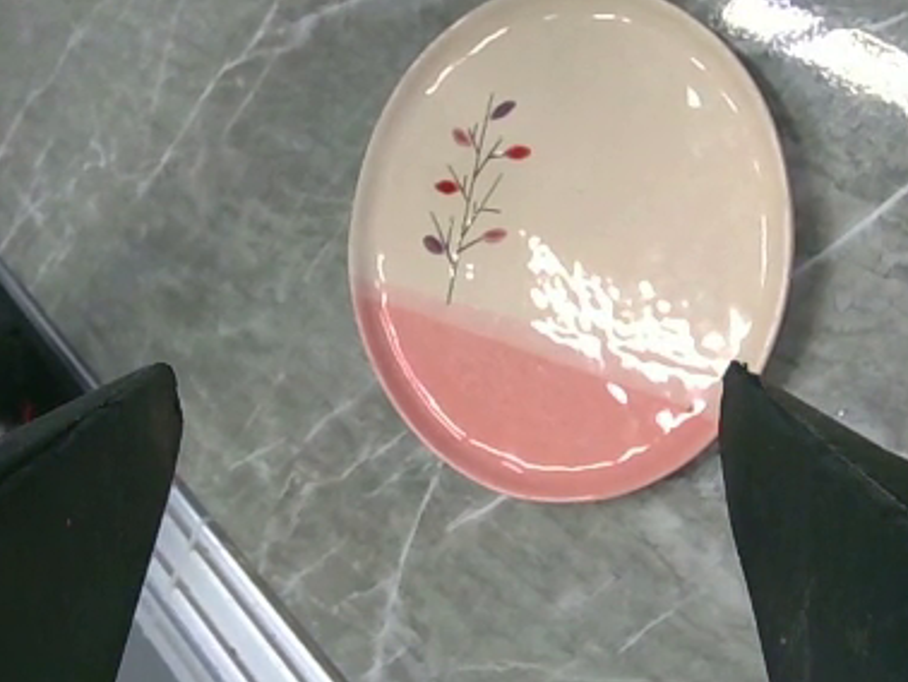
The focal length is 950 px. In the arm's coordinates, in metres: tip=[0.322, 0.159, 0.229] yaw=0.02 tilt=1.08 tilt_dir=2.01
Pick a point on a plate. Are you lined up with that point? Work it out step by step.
Plate: pixel (568, 255)
Where the gripper would land if it went straight down: (853, 357)
Error right in the picture: about -0.108 m
Error up in the picture: about 0.040 m
Picture right, in the arm's axes = (cos(yaw), sin(yaw)) = (cos(0.02), sin(0.02)) = (1.000, 0.020)
Picture up, in the arm's axes = (-sin(yaw), cos(yaw)) = (-0.020, 1.000)
Move = error right * picture right + error up * picture up = -0.108 * (1.000, 0.020) + 0.040 * (-0.020, 1.000) = (-0.109, 0.038) m
New position = tip + move = (0.322, 0.159) + (-0.109, 0.038) = (0.213, 0.197) m
Length of the move = sqrt((-0.109)^2 + 0.038^2) = 0.115 m
Lined up (within 0.02 m)? 0.115 >= 0.02, so no
